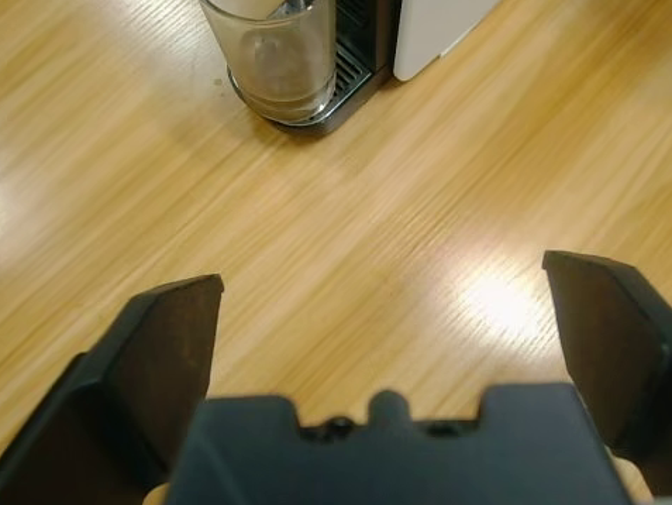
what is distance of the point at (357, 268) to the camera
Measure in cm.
29.0 cm
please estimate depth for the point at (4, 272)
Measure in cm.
29.5 cm
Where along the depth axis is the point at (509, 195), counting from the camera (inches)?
11.9 in
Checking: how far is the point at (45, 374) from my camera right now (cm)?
27.4 cm
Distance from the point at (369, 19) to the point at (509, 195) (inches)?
5.8 in
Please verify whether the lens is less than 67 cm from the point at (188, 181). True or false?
true
